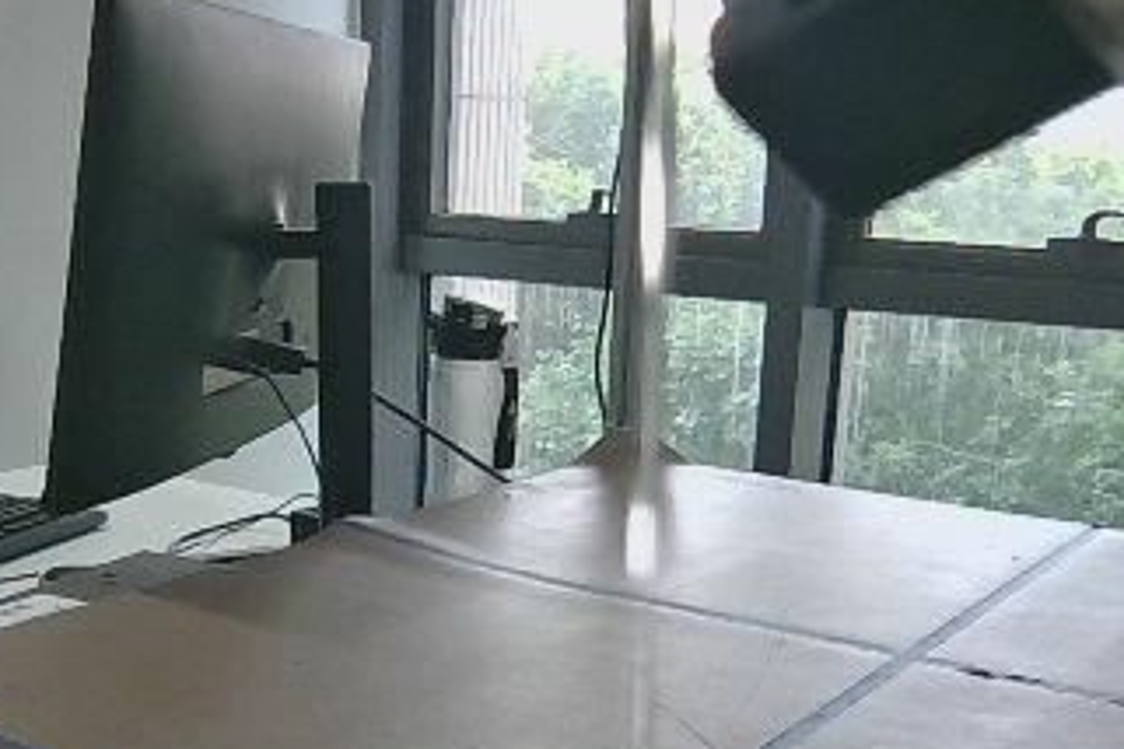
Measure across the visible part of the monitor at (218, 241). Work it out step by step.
Real size: about 31.2 cm
Edge pixels: (196, 466), (242, 14)
Size in pixels = sqrt((242 - 196)^2 + (466 - 14)^2) = 454 px
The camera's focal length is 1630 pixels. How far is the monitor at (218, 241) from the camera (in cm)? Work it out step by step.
Distance from the camera = focal length * real size / size in pixels = 1630 * 31.2 / 454 = 112.0 cm
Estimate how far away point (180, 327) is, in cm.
109.1
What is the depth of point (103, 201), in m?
0.955
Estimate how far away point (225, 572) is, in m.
1.011
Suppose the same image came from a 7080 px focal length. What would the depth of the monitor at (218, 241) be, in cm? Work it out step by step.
Distance from the camera = focal length * real size / size in pixels = 7080 * 31.2 / 454 = 486.6 cm
